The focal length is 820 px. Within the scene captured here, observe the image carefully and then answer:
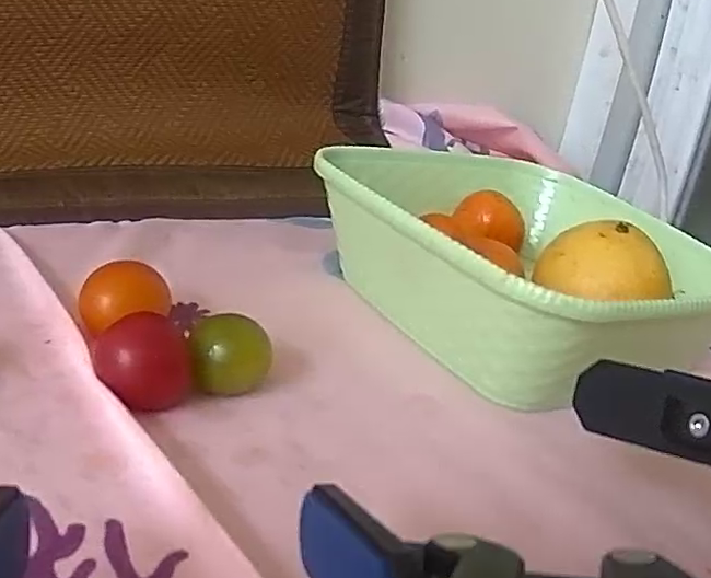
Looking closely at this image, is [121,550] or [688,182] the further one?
[688,182]

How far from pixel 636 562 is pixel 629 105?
25.61 inches

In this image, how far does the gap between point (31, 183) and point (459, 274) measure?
0.22 meters

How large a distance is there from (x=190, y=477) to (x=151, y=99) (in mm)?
308

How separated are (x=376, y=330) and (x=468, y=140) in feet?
1.09

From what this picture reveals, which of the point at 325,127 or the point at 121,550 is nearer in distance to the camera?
the point at 121,550

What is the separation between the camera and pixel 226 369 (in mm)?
252

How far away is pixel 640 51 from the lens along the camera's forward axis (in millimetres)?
665

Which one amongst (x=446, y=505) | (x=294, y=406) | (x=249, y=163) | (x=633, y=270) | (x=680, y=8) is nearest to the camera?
(x=446, y=505)

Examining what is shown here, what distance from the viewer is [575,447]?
285 millimetres

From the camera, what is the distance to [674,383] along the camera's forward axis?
0.18 metres

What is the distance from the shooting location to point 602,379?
0.647ft

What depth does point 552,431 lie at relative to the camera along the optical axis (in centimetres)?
29.0

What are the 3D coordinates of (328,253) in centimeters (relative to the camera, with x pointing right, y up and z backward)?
(-1.3, 1.7, -40.1)

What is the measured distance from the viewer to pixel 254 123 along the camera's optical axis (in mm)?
504

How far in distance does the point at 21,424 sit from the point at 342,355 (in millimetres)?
127

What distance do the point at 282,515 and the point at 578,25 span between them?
59.2 cm

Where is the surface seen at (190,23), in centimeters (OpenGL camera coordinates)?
(-9.2, 15.6, -45.4)

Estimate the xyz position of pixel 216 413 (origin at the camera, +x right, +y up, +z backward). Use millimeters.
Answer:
(-43, -39, -250)

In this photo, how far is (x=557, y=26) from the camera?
2.181 feet

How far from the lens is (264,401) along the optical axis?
264 mm

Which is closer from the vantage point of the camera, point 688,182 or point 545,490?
point 545,490

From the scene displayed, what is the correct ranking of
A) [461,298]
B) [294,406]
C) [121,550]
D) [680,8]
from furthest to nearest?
[680,8] → [461,298] → [294,406] → [121,550]
